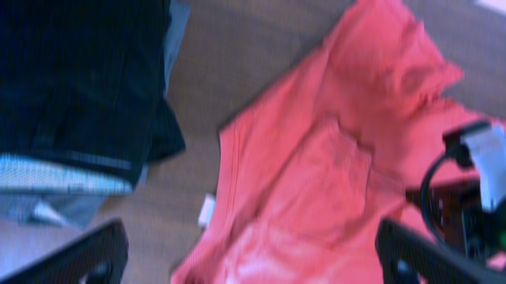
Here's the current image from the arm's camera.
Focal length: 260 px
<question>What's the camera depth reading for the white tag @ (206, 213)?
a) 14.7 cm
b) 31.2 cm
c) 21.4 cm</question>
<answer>b</answer>
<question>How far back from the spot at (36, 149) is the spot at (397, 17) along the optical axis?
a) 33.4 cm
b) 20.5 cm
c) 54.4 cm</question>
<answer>b</answer>
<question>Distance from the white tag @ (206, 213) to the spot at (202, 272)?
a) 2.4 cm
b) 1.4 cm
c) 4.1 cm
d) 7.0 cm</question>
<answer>d</answer>
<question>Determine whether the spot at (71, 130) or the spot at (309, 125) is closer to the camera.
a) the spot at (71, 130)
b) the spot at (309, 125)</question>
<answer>a</answer>
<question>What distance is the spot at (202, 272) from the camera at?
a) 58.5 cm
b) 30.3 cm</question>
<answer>b</answer>
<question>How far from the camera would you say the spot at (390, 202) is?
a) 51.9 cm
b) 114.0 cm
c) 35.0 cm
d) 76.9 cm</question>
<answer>c</answer>
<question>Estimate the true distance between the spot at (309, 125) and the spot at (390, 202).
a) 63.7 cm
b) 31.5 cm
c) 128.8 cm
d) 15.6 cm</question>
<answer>d</answer>
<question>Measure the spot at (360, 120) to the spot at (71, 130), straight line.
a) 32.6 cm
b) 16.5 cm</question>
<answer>a</answer>
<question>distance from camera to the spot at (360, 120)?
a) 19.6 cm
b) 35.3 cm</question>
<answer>b</answer>
